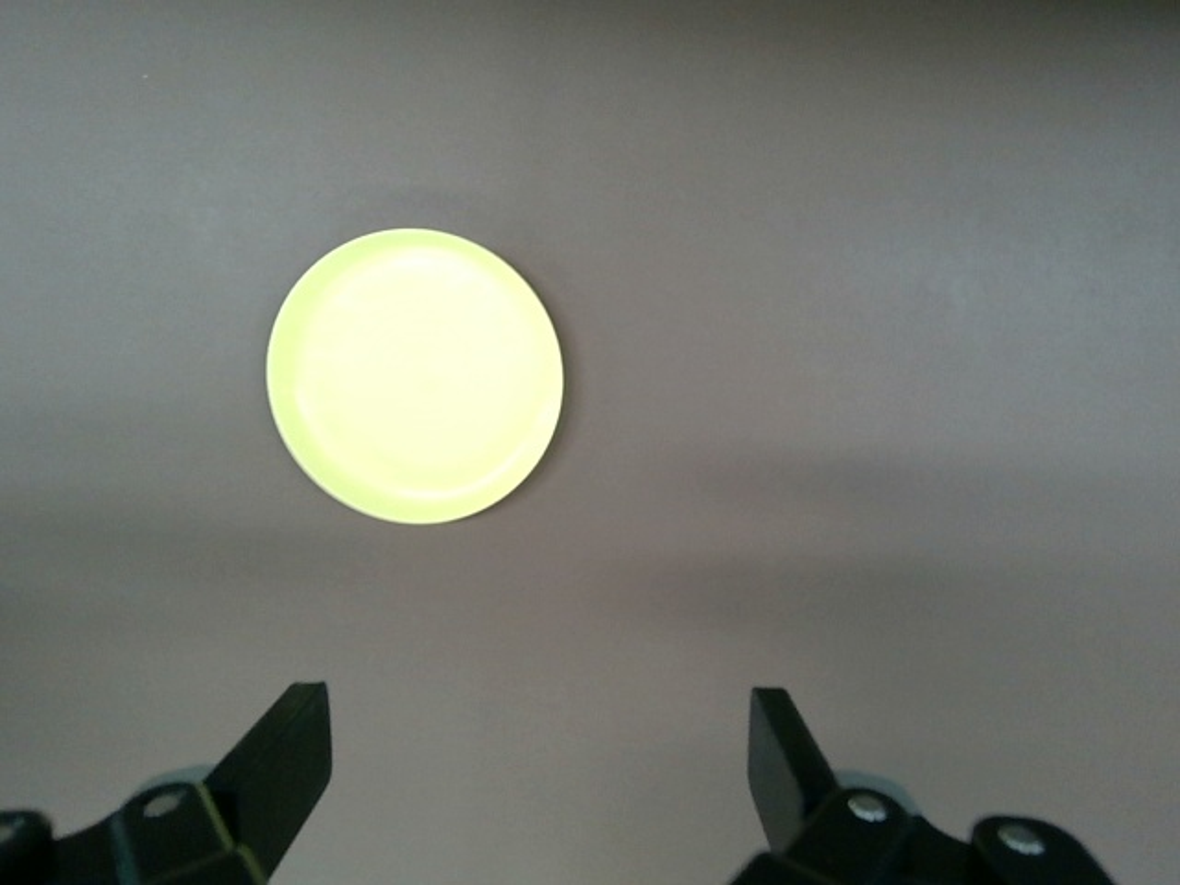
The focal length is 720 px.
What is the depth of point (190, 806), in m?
0.106
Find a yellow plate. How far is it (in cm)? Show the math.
Pixel: (415, 354)
Opposite edges: (268, 376), (561, 376)
Apparent size = 561 - 268 = 293 px
Real size ≈ 18.4 cm
Depth = focal length * real size / apparent size = 720 * 18.4 / 293 = 45.2 cm
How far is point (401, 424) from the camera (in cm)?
46.4
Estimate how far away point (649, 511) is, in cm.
48.1
